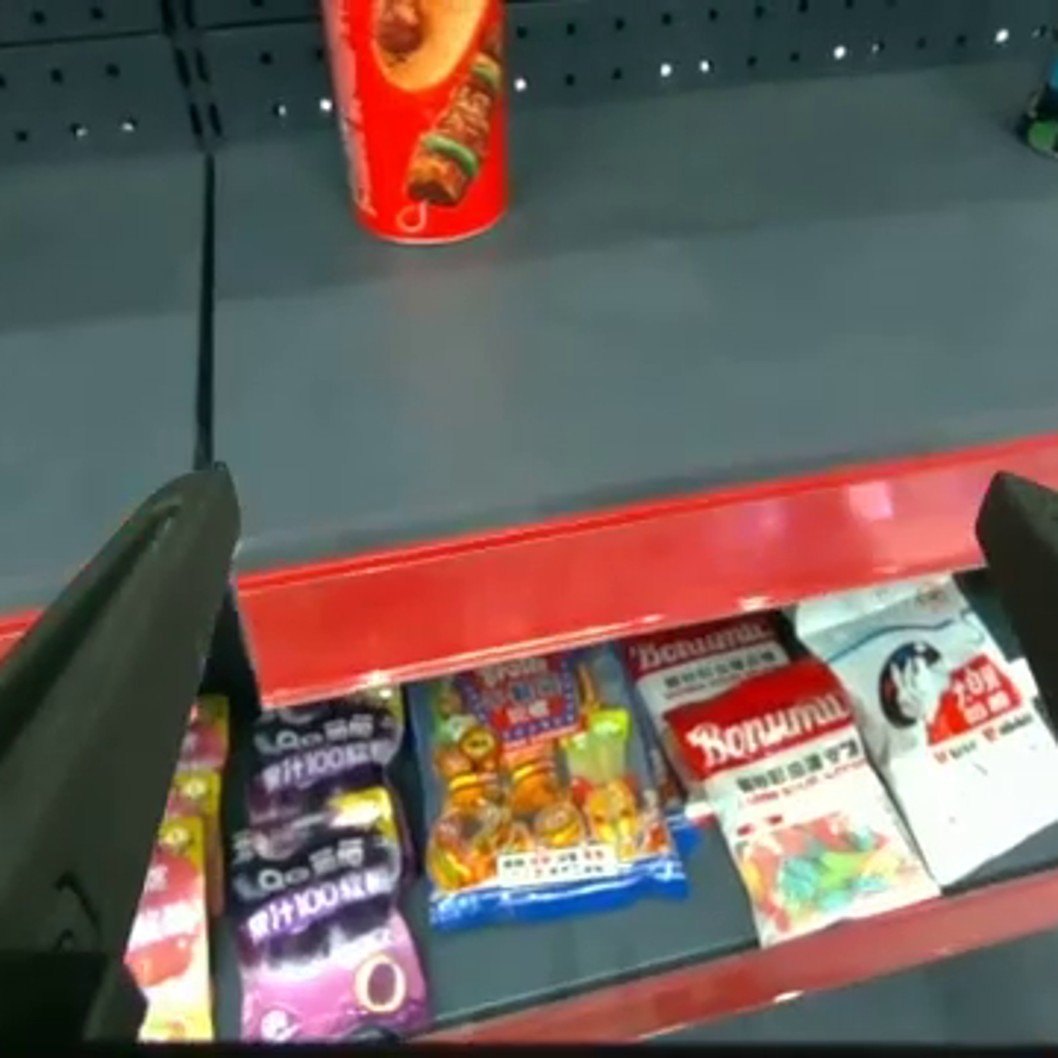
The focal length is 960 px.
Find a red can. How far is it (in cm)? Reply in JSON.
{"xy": [415, 48], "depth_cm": 33.5}
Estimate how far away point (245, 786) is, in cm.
65.7
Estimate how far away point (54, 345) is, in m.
0.347
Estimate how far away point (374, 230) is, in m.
0.393
